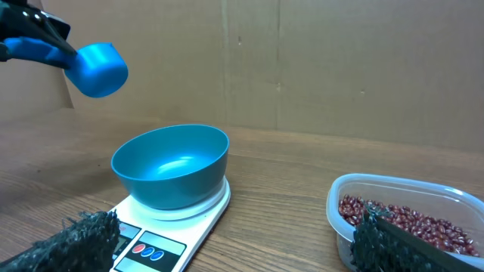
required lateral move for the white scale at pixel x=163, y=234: left
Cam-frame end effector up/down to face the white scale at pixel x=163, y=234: down
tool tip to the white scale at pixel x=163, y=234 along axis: 6 inches
